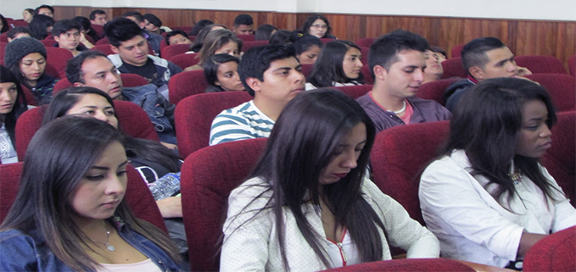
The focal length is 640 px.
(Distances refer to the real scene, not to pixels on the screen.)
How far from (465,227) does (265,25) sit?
16.2 feet

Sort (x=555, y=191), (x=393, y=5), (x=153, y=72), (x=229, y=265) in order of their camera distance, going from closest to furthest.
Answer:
(x=229, y=265) < (x=555, y=191) < (x=153, y=72) < (x=393, y=5)

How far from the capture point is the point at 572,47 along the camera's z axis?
5.82 meters

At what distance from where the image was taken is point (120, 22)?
166 inches

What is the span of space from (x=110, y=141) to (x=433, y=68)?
273 centimetres

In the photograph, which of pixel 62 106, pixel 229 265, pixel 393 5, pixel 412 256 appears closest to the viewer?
pixel 229 265

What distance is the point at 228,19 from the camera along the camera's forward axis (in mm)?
9336

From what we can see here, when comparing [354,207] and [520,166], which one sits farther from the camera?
[520,166]

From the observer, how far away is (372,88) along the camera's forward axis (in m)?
2.73

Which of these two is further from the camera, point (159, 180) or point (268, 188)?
point (159, 180)

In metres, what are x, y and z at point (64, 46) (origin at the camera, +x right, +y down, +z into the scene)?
(-1.85, -0.74, 5.31)

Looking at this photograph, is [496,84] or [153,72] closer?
[496,84]

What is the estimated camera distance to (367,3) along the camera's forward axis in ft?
25.1

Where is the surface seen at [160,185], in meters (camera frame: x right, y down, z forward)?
(-0.38, 0.15, 1.90)

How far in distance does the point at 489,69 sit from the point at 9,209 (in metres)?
2.49

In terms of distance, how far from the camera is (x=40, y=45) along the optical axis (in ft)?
12.4

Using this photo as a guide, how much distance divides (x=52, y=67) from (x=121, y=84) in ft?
4.22

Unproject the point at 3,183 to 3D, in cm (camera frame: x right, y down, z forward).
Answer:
(-60, 10, 135)

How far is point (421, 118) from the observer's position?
8.32 feet

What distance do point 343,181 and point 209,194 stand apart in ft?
1.09

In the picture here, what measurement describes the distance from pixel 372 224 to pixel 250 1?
8.02 metres

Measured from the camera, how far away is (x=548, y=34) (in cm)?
599

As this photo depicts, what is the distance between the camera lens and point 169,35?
6117 mm
